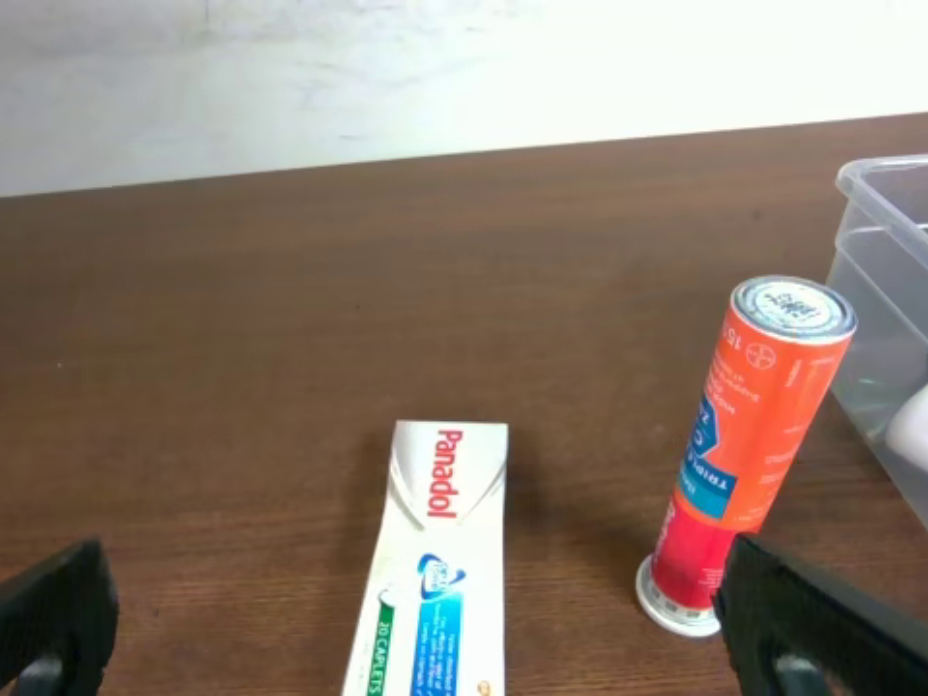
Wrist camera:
Input: What is the fingertip distance to the upright orange tube, in meters?
Output: Estimated at 0.113 metres.
Input: From the tips of the fingers, how far is it to the box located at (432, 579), in meters?
Output: My estimate: 0.134 metres.
